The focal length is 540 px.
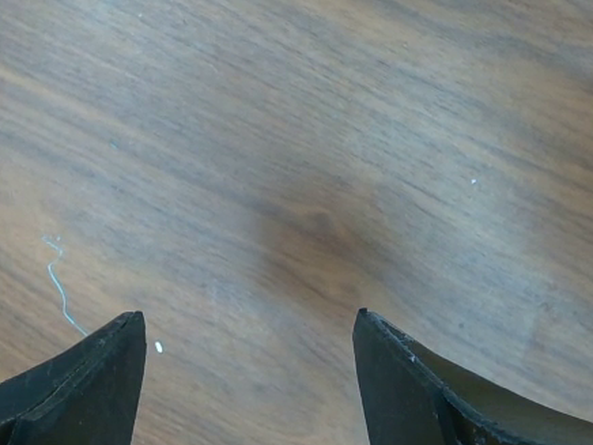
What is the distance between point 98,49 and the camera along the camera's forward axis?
0.798 ft

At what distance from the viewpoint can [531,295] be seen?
0.233 metres

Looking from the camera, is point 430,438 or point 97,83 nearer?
point 430,438

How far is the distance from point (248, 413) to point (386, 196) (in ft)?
0.394

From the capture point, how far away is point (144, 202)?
0.247 metres

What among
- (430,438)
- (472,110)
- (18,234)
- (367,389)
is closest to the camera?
(430,438)

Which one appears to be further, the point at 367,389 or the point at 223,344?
the point at 223,344

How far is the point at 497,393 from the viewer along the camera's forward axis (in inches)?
3.53

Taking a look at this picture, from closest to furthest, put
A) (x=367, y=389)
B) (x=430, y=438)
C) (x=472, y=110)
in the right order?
(x=430, y=438)
(x=367, y=389)
(x=472, y=110)

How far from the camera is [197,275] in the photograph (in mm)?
247

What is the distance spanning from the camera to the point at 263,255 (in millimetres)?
243

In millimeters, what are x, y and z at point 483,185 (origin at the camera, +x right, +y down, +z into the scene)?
(78, -15, 231)

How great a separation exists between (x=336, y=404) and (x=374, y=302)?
0.169ft

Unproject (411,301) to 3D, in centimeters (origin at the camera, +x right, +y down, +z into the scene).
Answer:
(5.0, 3.5, 23.8)

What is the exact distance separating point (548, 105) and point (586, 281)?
0.243 feet

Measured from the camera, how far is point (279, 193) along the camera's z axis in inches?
9.45

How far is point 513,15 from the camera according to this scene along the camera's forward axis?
8.85 inches

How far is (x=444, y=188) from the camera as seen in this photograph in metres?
0.233

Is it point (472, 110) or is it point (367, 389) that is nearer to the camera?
point (367, 389)

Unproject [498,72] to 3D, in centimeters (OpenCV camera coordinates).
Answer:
(8.1, -6.0, 22.7)

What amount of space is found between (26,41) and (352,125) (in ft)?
0.516

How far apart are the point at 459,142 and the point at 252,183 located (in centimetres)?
8.9

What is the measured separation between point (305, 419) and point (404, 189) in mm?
115
